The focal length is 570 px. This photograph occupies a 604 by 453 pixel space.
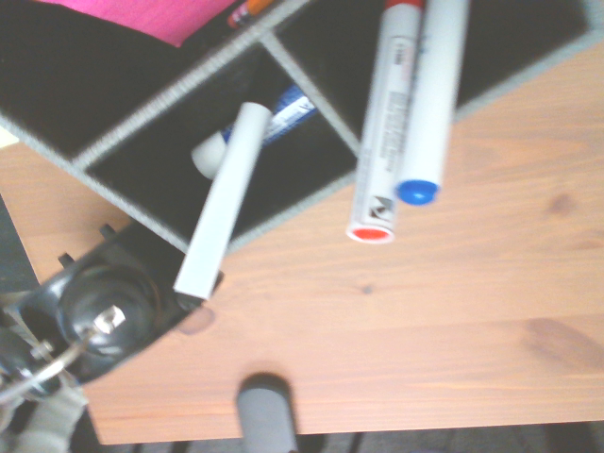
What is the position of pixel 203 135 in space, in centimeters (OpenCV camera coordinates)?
(-5.5, -4.7, 31.5)

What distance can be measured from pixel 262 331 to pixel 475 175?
0.17 metres

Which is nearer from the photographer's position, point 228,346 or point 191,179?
point 191,179

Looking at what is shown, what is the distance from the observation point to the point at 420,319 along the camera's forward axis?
36.3cm

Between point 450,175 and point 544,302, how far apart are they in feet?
0.34

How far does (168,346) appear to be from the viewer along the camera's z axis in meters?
0.39

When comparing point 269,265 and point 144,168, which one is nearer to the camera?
point 144,168

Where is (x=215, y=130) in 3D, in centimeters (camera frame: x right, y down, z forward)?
(-4.8, -5.0, 31.5)

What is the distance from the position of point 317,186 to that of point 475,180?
111 millimetres

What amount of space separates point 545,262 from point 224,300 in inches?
7.78

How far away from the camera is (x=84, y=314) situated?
9.68 inches

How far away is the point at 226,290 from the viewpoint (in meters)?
0.37

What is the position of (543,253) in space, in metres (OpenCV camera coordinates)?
(0.140, 0.019, 0.336)

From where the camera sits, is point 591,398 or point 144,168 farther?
point 591,398

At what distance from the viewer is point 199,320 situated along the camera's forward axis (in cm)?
37.9

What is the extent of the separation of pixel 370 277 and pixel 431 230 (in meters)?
0.05

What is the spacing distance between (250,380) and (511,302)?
0.18 m

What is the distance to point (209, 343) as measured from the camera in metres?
0.39

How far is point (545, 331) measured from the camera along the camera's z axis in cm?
36.1

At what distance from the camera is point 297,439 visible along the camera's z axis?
16.45 inches

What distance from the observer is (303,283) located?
35.9 centimetres
